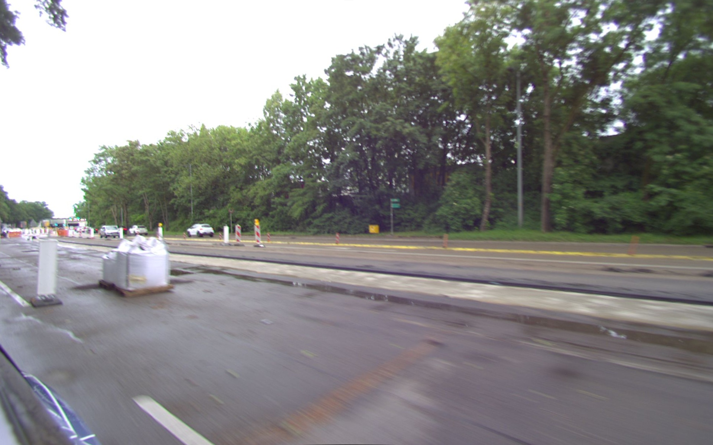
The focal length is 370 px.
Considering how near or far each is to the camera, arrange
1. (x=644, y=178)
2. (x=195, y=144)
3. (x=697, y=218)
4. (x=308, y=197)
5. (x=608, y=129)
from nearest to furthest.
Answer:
(x=697, y=218)
(x=644, y=178)
(x=608, y=129)
(x=308, y=197)
(x=195, y=144)

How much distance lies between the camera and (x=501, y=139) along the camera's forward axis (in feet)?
90.0

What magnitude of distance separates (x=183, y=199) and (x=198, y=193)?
496 cm

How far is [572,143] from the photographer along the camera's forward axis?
21901 mm

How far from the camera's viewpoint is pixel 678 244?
16582mm

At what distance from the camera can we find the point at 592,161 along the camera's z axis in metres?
21.6

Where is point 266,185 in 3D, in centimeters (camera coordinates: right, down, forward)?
(-1032, -422, 4495)

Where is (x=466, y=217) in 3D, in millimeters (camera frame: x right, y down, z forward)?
(7861, -256, 25172)

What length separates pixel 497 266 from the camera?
11.1m

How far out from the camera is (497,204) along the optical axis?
25.3 metres

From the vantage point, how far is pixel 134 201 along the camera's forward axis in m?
73.6

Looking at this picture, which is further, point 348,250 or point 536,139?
point 536,139

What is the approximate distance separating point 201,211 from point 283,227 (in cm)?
1618

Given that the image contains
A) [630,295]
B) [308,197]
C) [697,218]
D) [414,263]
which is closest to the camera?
[630,295]

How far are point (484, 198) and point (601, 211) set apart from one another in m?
7.31

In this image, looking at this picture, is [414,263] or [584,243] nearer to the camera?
[414,263]

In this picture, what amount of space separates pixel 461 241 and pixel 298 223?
18960 millimetres

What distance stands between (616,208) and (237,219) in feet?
124

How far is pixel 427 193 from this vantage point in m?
33.2

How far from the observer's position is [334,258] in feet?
47.9

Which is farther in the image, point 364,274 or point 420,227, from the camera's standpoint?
point 420,227

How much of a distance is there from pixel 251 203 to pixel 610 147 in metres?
35.6

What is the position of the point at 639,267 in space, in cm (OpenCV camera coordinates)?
(755, 118, 971)
